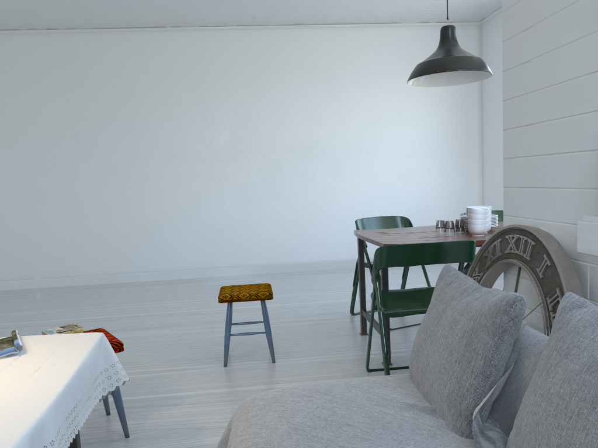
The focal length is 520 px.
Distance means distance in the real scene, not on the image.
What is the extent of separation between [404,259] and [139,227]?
18.0ft

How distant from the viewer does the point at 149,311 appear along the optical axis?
19.2 feet

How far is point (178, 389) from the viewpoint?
11.7 feet

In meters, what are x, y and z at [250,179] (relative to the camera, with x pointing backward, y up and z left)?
(-7.78, 0.81, 0.72)

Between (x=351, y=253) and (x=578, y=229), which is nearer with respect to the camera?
(x=578, y=229)

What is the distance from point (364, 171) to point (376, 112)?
2.98ft

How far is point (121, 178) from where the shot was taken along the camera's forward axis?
7.60 meters

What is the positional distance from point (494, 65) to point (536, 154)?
229 inches

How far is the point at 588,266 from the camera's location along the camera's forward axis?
2.07 metres

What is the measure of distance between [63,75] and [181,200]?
7.91ft

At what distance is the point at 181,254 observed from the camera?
25.5 feet

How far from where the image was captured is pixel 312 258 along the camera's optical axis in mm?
7996

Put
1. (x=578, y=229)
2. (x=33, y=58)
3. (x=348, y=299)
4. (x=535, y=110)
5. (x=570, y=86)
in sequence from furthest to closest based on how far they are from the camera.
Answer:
(x=33, y=58) → (x=348, y=299) → (x=535, y=110) → (x=570, y=86) → (x=578, y=229)

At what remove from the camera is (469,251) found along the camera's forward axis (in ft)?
10.4

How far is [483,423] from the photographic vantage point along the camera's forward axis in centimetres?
171

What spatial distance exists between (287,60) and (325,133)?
121 cm

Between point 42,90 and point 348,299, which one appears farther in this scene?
point 42,90

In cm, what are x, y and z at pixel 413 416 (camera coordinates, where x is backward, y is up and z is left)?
(-183, -65, -40)

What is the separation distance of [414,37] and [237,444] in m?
7.26

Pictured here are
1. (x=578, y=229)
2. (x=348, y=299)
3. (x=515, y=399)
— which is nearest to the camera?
(x=515, y=399)

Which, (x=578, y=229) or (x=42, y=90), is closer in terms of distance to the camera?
(x=578, y=229)

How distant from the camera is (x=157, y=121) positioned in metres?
7.57

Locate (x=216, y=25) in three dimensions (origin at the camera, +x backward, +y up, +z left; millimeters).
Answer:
(-7488, 3003, 1195)
